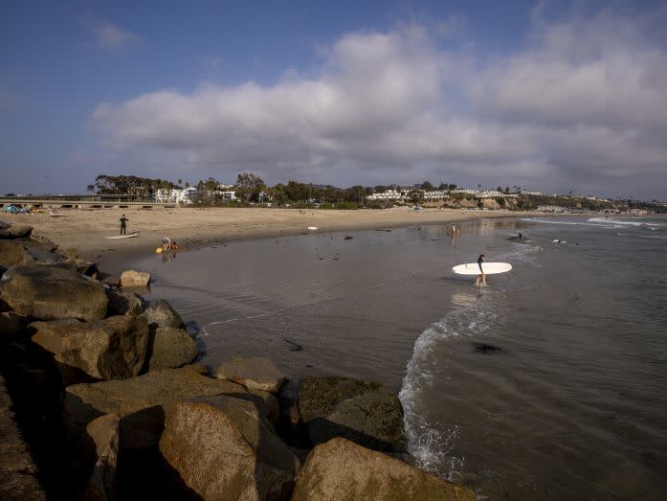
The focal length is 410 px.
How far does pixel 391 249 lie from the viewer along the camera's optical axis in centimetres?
3057

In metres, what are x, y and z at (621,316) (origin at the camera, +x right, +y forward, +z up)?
(9.34, 13.26, -2.15)

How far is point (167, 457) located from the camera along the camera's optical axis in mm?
3757

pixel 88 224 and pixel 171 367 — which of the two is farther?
pixel 88 224

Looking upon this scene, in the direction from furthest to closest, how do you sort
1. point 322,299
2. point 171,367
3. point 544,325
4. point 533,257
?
point 533,257
point 322,299
point 544,325
point 171,367

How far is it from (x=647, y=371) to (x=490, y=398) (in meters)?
4.27

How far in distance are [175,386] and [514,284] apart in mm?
16274

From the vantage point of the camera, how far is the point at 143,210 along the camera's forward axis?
51779 millimetres

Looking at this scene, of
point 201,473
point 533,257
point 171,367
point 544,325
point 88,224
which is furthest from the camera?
point 88,224

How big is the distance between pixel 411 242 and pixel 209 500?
3410 centimetres

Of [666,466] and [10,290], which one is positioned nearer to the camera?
[666,466]

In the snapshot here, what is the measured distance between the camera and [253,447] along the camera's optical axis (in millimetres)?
3612

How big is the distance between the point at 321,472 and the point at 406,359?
19.6 feet

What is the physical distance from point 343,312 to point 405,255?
15.4 m

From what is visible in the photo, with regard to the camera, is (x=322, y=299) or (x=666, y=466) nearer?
(x=666, y=466)

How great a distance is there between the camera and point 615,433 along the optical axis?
6603 millimetres

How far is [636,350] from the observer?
33.6 ft

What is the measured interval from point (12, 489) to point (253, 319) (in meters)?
9.30

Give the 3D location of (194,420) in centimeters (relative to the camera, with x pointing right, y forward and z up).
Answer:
(-127, 374, -155)

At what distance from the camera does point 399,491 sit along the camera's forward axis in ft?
11.2

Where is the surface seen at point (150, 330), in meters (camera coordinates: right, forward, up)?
(-3.46, 7.75, -1.52)

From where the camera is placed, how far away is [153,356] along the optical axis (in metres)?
7.36

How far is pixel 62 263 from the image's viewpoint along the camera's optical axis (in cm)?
1234
